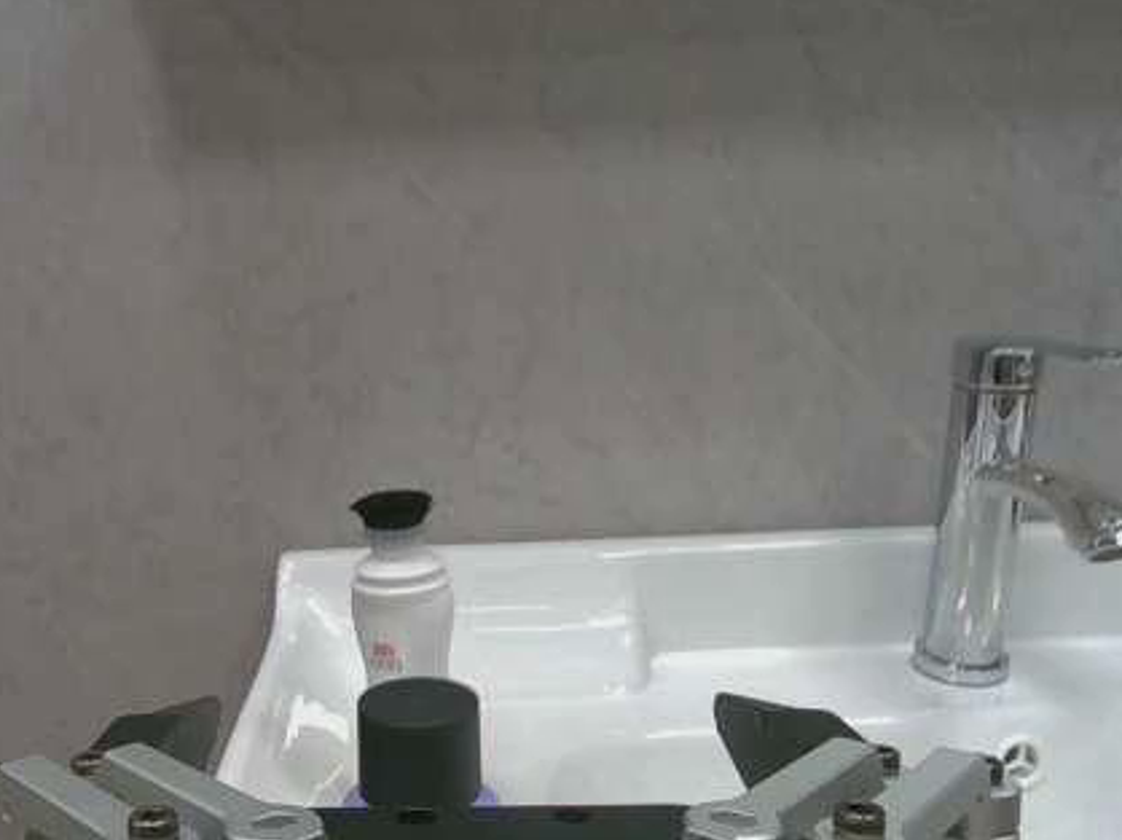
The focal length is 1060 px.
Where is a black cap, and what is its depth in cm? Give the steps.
Position in the image: (420, 733)
Endpoints: (361, 743), (479, 743)
Span in the image = 479 - 361 = 118 px
True span ~ 3.1 cm
Depth = focal length * true span / span in the image = 1060 * 3.1 / 118 = 27.8 cm
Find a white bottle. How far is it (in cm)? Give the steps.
Position in the image: (401, 591)
Endpoints: (352, 587), (449, 587)
Span in the image = 449 - 352 = 97 px
True span ~ 3.8 cm
Depth = focal length * true span / span in the image = 1060 * 3.8 / 97 = 41.5 cm
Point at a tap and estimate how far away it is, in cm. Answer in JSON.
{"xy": [991, 479], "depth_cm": 54.6}
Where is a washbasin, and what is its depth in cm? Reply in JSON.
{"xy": [599, 648], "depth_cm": 60.3}
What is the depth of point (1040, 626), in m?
0.633
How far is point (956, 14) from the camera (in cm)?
59.7
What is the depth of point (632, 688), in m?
0.590
